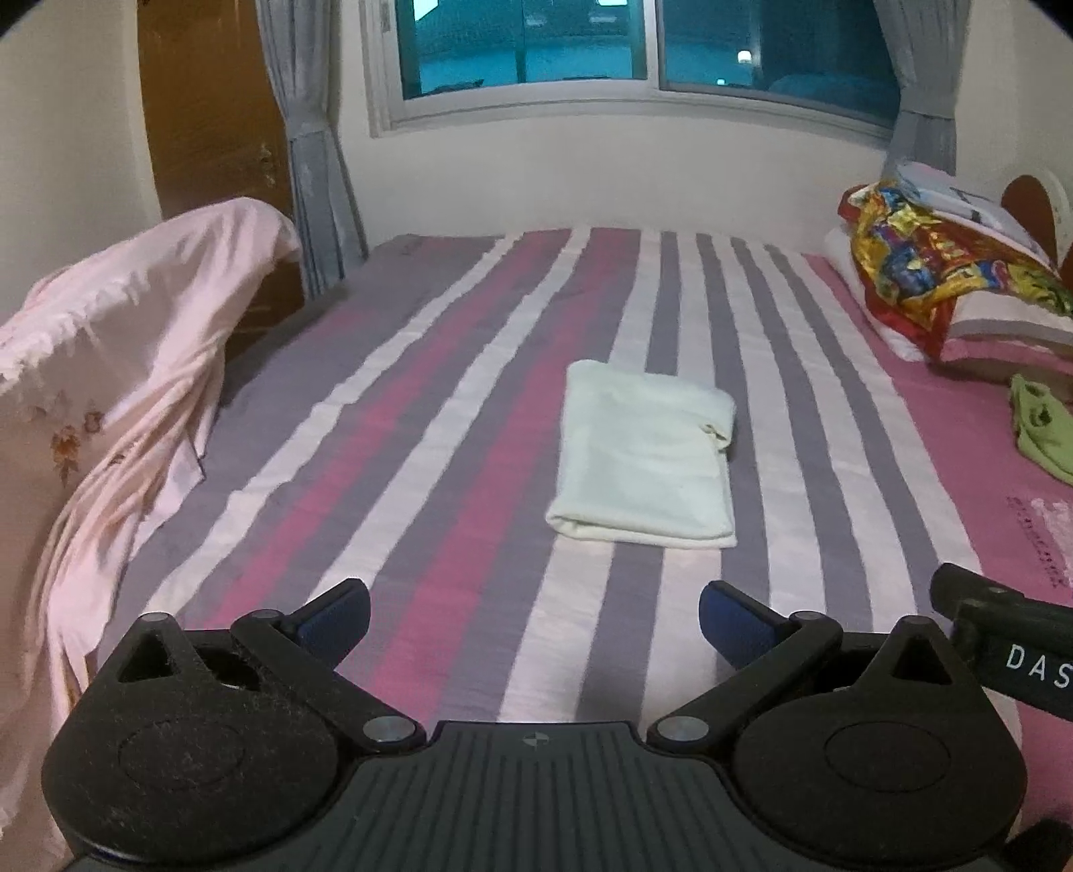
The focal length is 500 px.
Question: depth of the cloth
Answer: About 52.4 centimetres.

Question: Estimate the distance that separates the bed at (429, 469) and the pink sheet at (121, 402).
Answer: About 50.5 centimetres.

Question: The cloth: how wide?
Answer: About 18.0 centimetres.

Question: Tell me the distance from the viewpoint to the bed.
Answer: About 57.2 centimetres.

